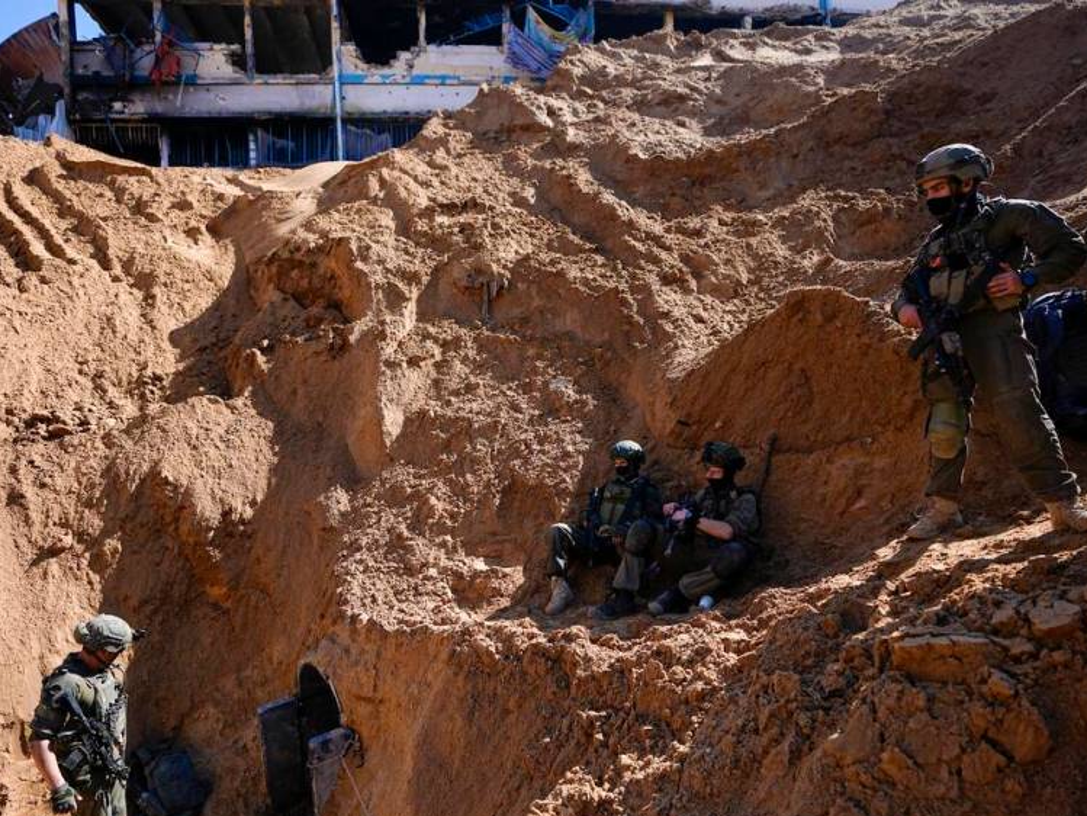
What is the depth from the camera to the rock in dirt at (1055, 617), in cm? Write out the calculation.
Edge pixels: (1027, 616), (1083, 616)
Physical size across the line of sight: about 19.9 cm
Size in pixels = 1083 - 1027 = 56 px
Focal length: about 880 px
Depth = focal length * physical size / size in pixels = 880 * 19.9 / 56 = 312.7 cm
